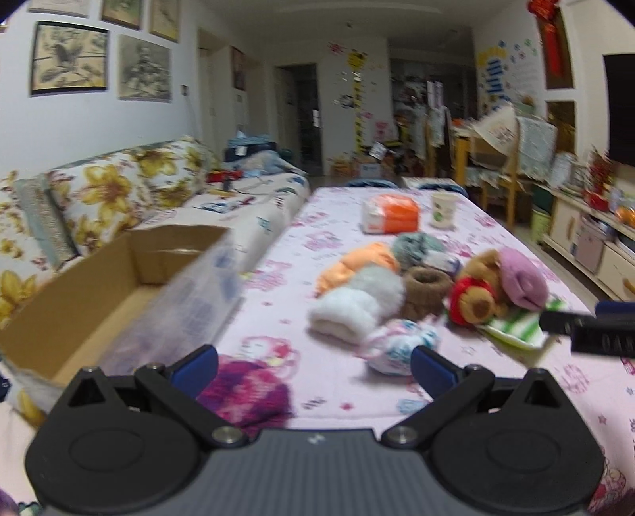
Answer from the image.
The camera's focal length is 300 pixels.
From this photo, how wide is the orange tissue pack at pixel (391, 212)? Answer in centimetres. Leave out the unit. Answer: 12.1
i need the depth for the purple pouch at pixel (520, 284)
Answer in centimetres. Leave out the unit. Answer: 27.2
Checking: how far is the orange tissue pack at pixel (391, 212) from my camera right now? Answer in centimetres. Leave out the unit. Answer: 57.3
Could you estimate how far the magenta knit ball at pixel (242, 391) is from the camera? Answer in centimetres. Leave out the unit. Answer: 19.9
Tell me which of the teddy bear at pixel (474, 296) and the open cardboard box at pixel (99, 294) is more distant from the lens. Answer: open cardboard box
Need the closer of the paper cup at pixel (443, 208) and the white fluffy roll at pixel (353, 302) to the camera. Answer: white fluffy roll
